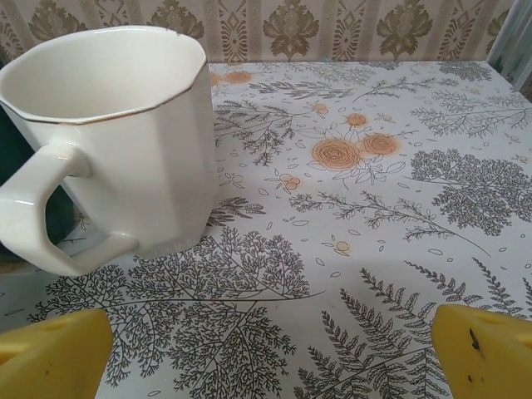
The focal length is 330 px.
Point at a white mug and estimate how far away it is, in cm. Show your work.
Position in the image: (111, 105)
Endpoints: (108, 28), (108, 261)
Size in the image = 261 − 28 = 233 px
Actual size ≈ 11.5 cm
Distance from the camera = focal length × actual size ÷ size in the image = 330 × 11.5 ÷ 233 = 16.3 cm
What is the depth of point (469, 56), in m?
0.429
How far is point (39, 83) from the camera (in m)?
0.145
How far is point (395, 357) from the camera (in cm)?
16.2
